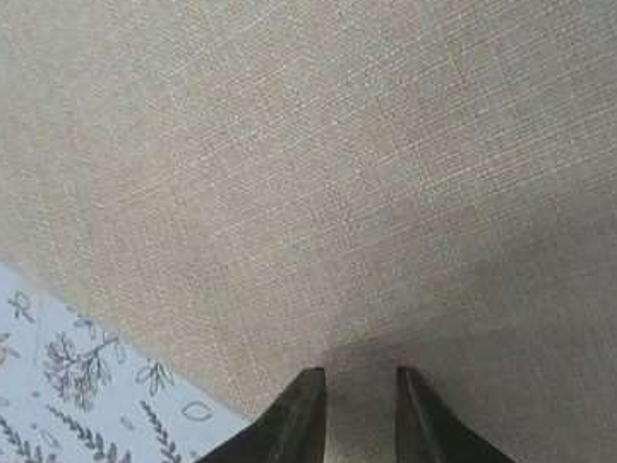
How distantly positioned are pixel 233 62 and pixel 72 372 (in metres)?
0.113

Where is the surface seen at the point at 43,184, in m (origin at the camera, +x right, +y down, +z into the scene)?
(-0.071, -0.012, 0.190)

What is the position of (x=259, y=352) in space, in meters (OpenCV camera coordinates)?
(-0.012, 0.030, 0.165)

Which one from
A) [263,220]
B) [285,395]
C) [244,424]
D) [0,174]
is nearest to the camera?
[285,395]

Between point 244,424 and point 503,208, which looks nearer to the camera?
point 503,208

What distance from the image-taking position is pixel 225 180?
15.8cm

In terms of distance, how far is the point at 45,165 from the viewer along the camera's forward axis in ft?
0.616

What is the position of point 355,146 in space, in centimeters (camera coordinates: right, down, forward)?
(1.0, -1.7, 13.9)

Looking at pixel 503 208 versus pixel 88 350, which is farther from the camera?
pixel 88 350

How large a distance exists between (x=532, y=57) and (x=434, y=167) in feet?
0.088

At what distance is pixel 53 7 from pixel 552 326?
137 millimetres

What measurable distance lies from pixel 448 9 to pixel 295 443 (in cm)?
8.0

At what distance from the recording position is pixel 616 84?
111mm

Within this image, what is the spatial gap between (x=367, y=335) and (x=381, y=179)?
0.116 feet

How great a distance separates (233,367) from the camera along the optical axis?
0.172 m

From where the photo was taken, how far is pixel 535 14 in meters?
0.115

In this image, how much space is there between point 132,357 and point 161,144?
0.064 m

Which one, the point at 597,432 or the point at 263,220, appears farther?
the point at 263,220

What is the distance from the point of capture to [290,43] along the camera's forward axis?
0.462ft

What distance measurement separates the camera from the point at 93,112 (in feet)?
0.571

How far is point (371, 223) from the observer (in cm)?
14.1

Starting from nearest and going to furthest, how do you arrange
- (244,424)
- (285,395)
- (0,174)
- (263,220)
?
(285,395)
(263,220)
(244,424)
(0,174)

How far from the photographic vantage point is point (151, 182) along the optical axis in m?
0.170
